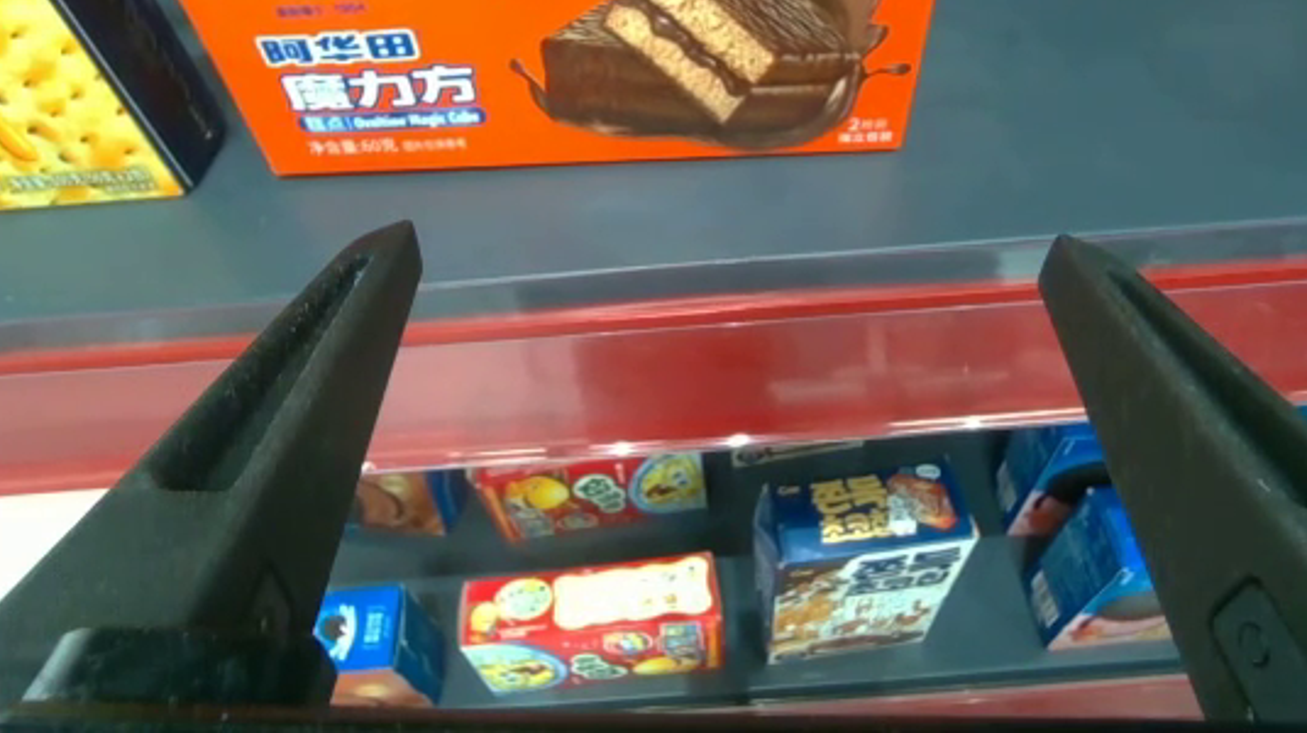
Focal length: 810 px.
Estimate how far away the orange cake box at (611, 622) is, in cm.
43.0
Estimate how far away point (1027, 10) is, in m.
0.24
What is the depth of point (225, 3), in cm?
17.6
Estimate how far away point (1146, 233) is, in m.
0.18
